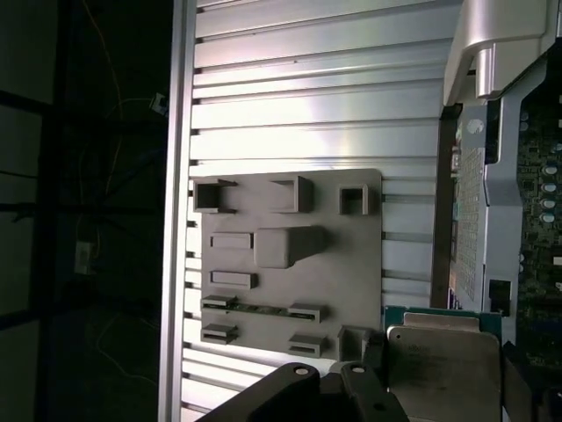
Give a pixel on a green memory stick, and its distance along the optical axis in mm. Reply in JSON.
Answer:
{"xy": [264, 308], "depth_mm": 380}

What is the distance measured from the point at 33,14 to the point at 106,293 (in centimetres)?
116.3

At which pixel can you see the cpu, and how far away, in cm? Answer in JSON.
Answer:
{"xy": [443, 370], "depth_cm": 14.6}

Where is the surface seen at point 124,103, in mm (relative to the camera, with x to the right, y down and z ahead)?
(-668, -492, 1487)

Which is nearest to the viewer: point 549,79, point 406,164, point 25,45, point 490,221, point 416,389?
point 416,389

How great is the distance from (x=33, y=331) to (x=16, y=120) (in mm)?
902

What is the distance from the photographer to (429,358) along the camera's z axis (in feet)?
0.489

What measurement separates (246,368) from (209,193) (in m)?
0.205

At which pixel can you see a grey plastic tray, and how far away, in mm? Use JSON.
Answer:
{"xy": [351, 265], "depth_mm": 356}

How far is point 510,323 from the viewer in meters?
0.179

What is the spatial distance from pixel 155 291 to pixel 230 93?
1.192 meters

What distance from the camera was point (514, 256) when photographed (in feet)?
0.588

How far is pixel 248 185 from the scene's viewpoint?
398mm

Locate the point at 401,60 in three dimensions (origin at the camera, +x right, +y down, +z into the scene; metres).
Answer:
(0.121, -0.156, 0.344)

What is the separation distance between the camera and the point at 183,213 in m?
0.432

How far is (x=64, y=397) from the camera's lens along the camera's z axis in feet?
5.261

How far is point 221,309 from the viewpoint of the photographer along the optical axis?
0.383 m

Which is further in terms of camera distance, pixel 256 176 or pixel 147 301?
pixel 147 301

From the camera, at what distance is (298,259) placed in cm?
27.9
